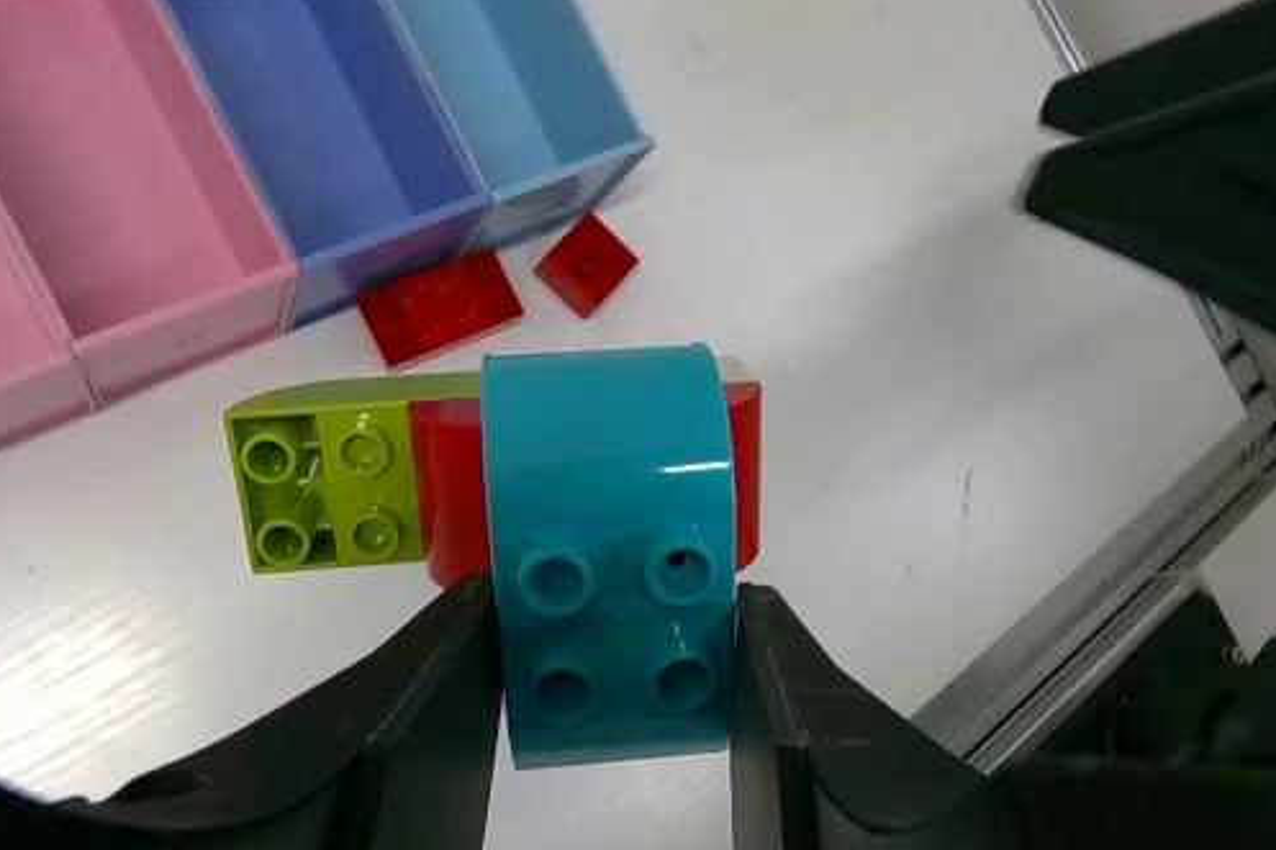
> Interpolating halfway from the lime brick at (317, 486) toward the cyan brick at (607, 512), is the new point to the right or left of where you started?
right
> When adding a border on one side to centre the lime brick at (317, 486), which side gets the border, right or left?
left
